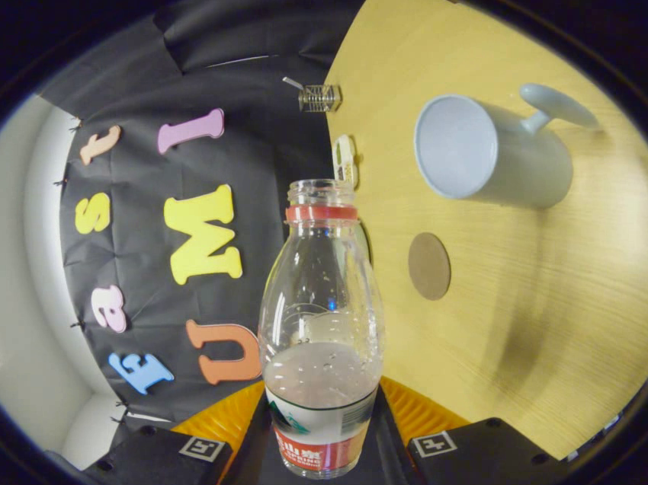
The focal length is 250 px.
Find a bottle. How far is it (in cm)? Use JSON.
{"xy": [319, 330], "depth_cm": 9.5}
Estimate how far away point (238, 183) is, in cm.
77.6
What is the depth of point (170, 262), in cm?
78.3
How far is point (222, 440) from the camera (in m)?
0.07
